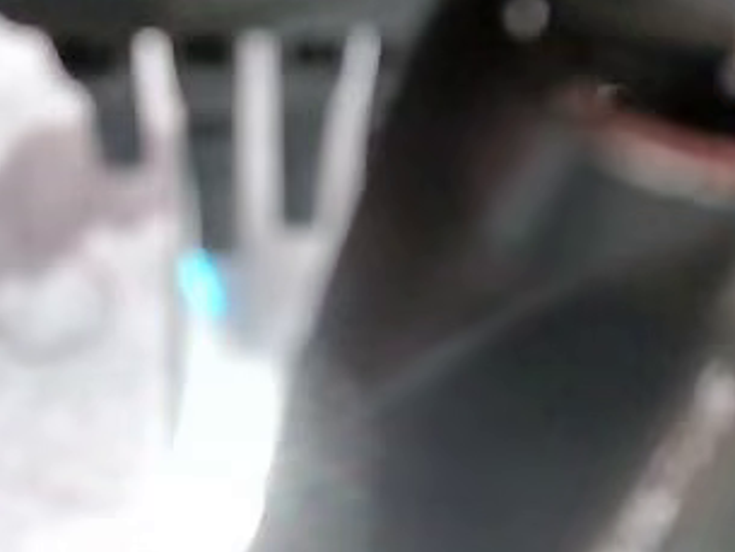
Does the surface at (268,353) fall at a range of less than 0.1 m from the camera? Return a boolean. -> false
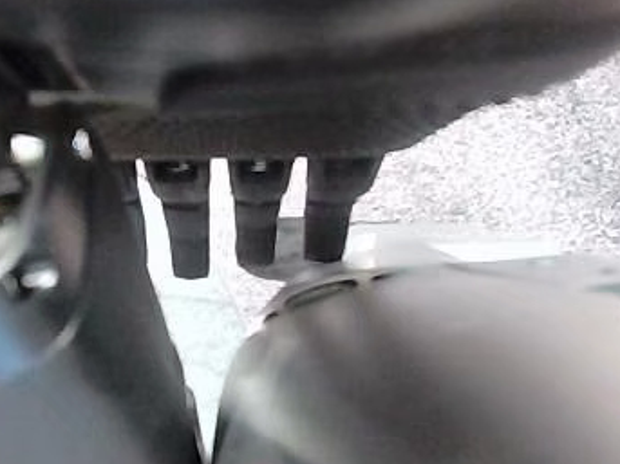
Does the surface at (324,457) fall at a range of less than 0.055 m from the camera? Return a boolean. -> false
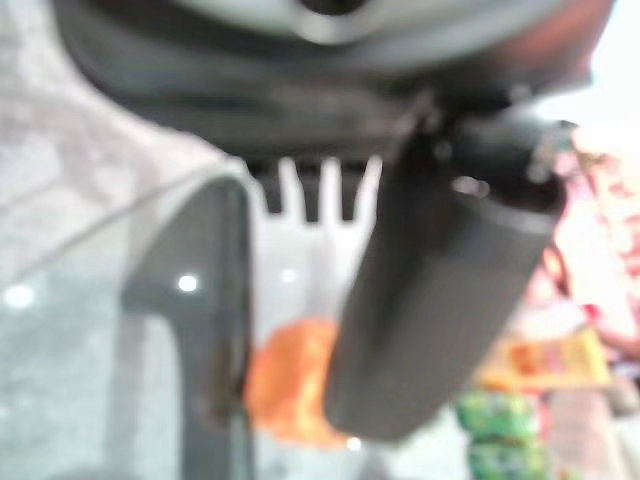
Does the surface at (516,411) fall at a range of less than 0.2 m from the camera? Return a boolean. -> false
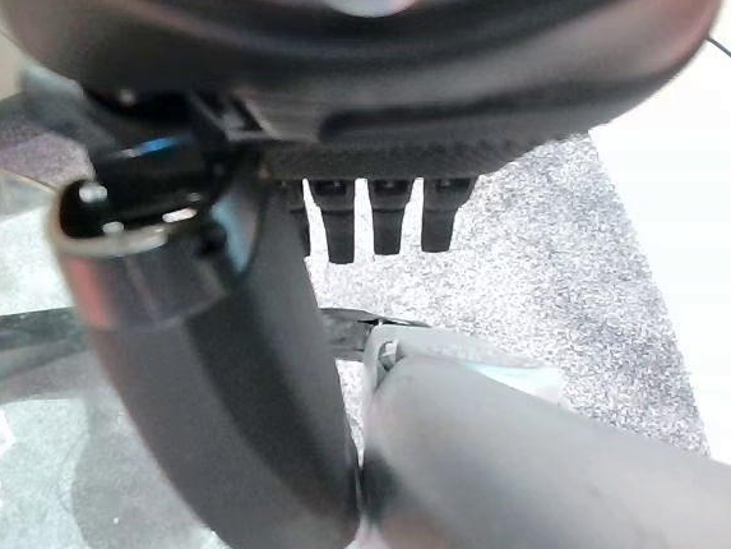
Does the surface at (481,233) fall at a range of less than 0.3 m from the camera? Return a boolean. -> false
